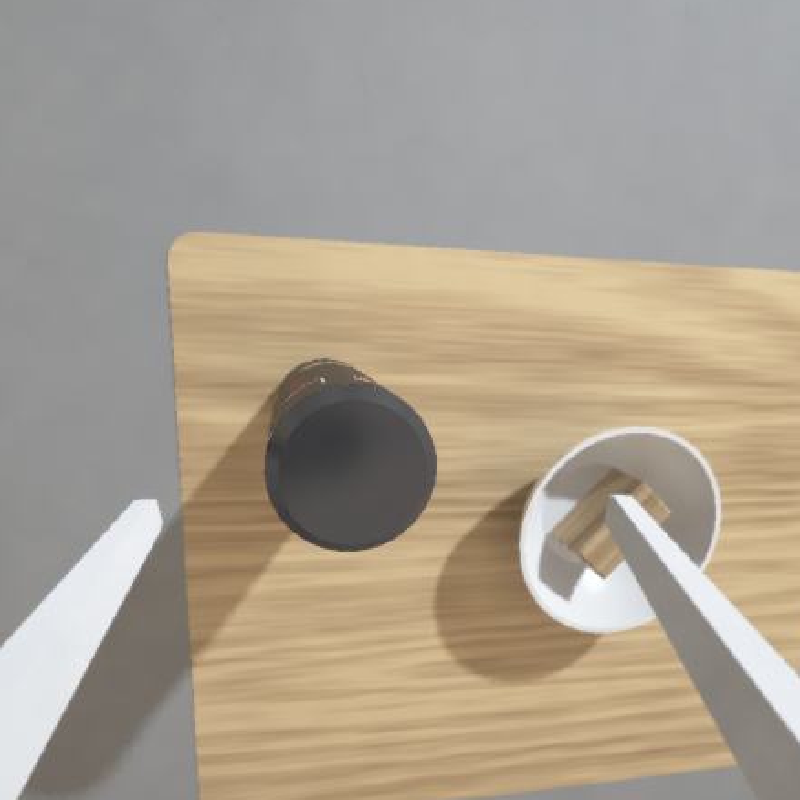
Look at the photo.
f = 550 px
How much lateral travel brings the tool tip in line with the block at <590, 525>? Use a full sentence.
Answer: Lining my fingers up with the block at <590, 525> takes a sideways move of 11.4 cm to the right.
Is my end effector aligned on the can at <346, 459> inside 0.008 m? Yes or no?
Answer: No
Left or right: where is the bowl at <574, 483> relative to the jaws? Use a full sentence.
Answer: The bowl at <574, 483> lies to the gripper's right.
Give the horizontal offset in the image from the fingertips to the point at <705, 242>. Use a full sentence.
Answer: The side-to-side move that centers the gripper on the point at <705, 242> is 18.0 cm to the right.
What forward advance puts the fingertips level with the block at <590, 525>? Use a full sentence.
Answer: For the fingertips to be even with the block at <590, 525>, the arm must advance 15.4 cm.
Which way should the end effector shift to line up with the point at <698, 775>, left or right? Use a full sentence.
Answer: In this image, the point at <698, 775> sits on the gripper's right.
